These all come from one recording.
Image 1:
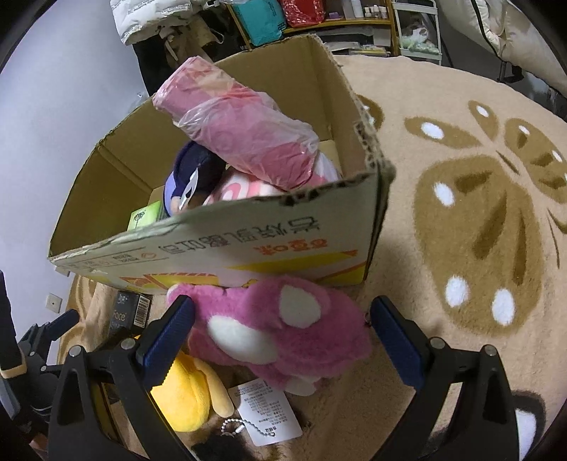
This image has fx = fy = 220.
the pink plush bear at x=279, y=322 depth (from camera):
9cm
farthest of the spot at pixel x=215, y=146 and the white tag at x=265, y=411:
the white tag at x=265, y=411
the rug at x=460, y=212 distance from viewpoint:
13cm
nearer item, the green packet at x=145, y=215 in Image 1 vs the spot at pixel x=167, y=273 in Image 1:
the spot at pixel x=167, y=273 in Image 1
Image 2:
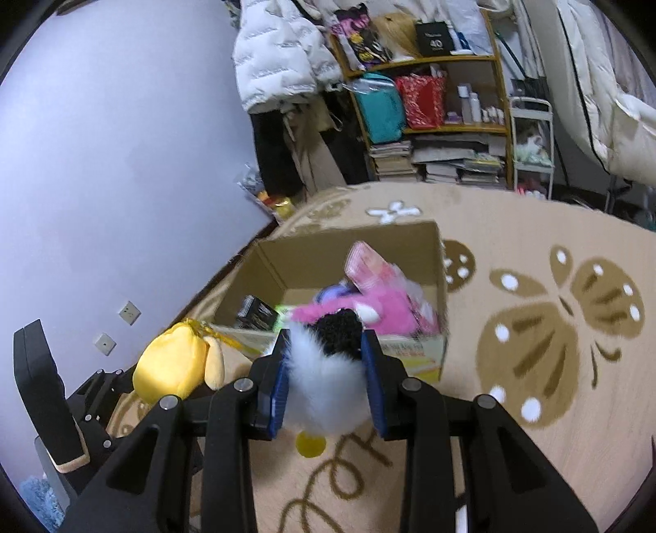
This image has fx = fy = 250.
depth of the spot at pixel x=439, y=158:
99cm
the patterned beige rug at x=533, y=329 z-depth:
23cm
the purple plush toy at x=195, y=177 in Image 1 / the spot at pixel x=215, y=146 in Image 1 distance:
3cm
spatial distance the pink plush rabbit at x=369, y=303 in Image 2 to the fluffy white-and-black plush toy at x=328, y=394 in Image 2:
10cm
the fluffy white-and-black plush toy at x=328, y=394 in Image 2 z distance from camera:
9cm
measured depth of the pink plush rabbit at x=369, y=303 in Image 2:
19cm
